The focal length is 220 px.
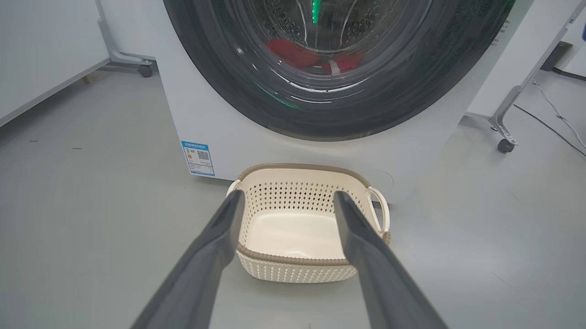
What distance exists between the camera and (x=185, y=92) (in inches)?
17.66

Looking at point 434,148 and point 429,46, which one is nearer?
point 429,46

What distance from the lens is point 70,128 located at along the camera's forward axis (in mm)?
755

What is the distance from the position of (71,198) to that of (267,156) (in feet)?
1.707

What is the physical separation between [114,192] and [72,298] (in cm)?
27.4

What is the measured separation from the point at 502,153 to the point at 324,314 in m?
1.092

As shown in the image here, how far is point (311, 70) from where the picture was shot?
429mm

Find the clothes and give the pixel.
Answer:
(290, 51)

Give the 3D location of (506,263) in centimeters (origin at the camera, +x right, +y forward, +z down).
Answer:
(55.8, 55.9, 22.1)

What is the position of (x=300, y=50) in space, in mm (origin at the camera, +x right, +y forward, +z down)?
(16, 427, -249)

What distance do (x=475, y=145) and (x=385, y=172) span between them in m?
0.756

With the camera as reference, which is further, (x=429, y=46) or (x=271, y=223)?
(x=271, y=223)

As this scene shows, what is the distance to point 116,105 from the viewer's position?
89.0 centimetres

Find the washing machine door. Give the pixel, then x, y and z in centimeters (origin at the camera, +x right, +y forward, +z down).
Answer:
(219, 87), at (-12.9, 39.5, -16.3)

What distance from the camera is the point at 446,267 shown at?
1.753ft

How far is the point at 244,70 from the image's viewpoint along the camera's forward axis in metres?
0.383

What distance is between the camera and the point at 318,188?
21.95 inches

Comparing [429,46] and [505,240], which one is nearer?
[429,46]

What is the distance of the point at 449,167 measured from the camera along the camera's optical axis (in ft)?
2.746
